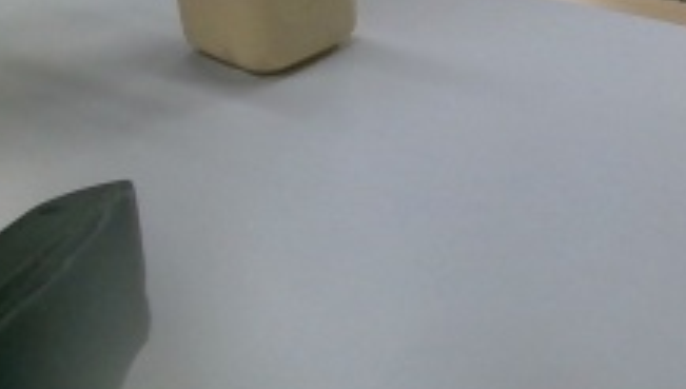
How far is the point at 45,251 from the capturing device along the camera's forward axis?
0.074 meters

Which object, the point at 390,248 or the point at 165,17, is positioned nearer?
the point at 390,248

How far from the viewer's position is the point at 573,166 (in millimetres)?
282

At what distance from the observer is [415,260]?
0.798ft

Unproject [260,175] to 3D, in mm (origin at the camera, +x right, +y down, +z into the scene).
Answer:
(-34, -8, 297)

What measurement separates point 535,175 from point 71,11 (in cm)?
35.6

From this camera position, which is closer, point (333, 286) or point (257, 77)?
point (333, 286)

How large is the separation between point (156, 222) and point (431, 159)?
11.4 cm

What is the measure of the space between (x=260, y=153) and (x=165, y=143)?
0.154 ft

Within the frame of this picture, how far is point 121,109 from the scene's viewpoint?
1.175ft

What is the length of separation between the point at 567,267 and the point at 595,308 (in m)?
0.021

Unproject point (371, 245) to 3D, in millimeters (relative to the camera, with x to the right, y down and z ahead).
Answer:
(11, 18, 253)

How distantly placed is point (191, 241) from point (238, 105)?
0.349ft

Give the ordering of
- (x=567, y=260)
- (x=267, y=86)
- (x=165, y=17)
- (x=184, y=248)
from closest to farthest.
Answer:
(x=567, y=260)
(x=184, y=248)
(x=267, y=86)
(x=165, y=17)

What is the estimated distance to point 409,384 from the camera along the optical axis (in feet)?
0.660

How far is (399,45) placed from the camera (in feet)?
1.302

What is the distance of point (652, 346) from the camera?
0.202 meters

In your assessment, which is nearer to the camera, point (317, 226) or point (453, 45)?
point (317, 226)

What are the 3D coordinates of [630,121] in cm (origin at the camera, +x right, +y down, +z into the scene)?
(13.4, -3.4, 30.7)

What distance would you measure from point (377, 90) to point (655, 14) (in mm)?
241

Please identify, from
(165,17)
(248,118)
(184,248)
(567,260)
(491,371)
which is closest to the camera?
(491,371)

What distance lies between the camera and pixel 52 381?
0.072 metres

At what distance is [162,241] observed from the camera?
0.266 metres
